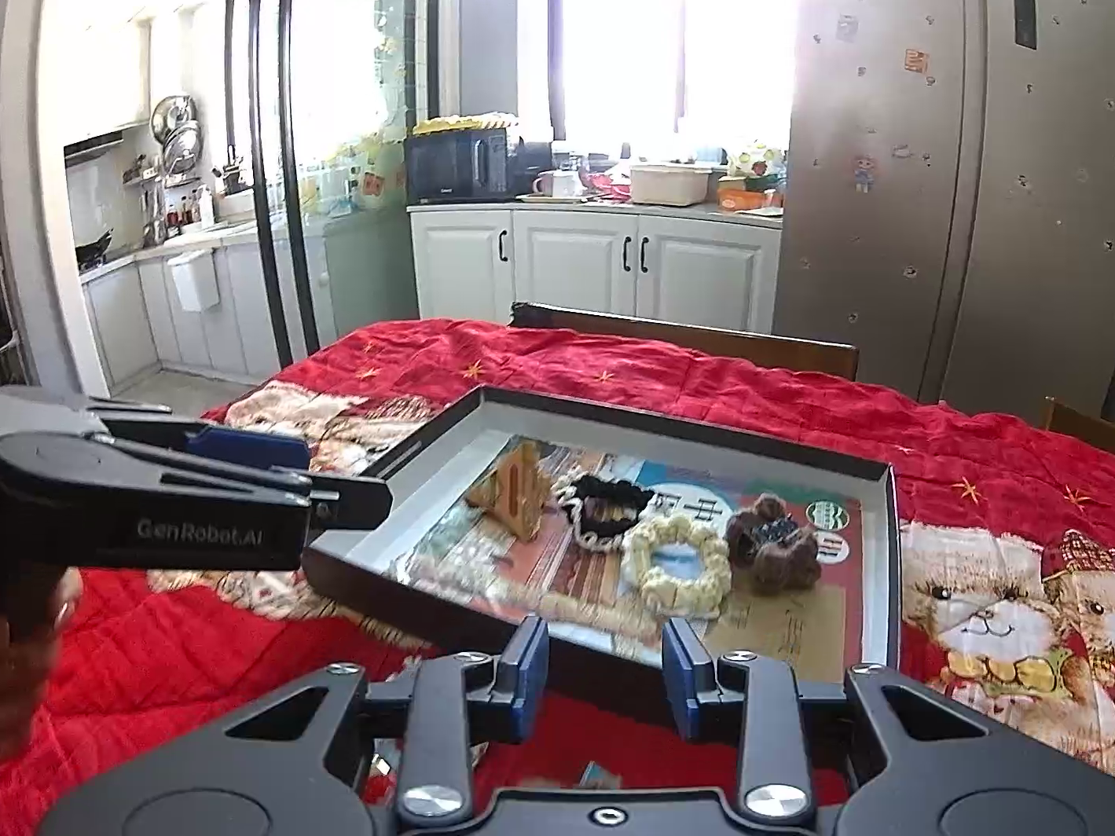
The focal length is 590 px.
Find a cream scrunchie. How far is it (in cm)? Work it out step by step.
Pixel: (678, 598)
Opposite edges: (624, 566), (729, 566)
Size in pixels = 729 − 624 = 105 px
Actual size ≈ 5.6 cm
Distance from the camera = focal length × actual size ÷ size in pixels = 590 × 5.6 ÷ 105 = 31.5 cm
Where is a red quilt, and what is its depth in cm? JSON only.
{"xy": [1053, 609], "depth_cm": 29.2}
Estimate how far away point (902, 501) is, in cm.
39.1
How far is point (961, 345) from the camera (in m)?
1.160
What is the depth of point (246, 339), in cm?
234.3
